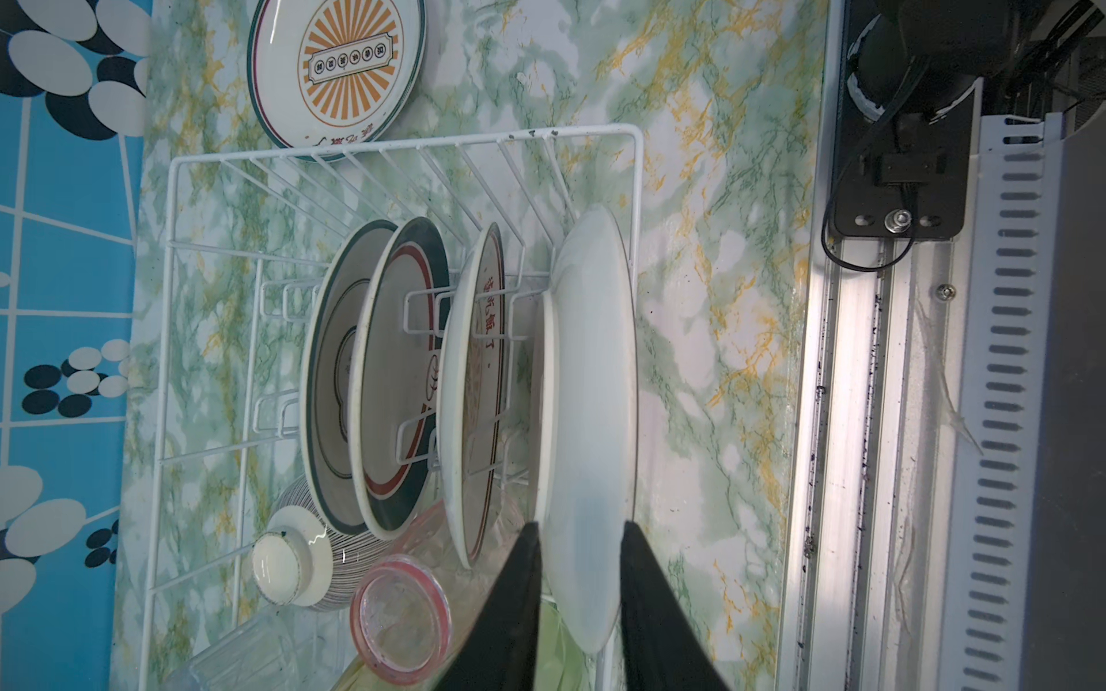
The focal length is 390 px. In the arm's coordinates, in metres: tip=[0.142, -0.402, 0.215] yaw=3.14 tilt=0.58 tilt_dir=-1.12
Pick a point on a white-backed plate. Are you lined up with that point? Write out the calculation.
White-backed plate: pixel (462, 437)
Spot straight below the gripper: (603, 490)
Gap right in the picture: about -0.055 m
Gap up in the picture: about 0.012 m
Picture right, in the arm's axes = (cos(yaw), sin(yaw)) = (cos(3.14), sin(3.14)) = (-1.000, 0.002)
Picture up, in the arm's axes = (-sin(yaw), cos(yaw)) = (-0.002, -1.000)
Move = gap right * picture right + gap up * picture up = -0.055 * (-1.000, 0.002) + 0.012 * (-0.002, -1.000) = (0.055, -0.012) m
New position = tip + move = (0.142, -0.402) + (0.055, -0.012) = (0.197, -0.414) m
Distance to move = sqrt(0.055^2 + (-0.012)^2) = 0.056 m
Lined up (within 0.02 m)? 0.056 >= 0.02, so no
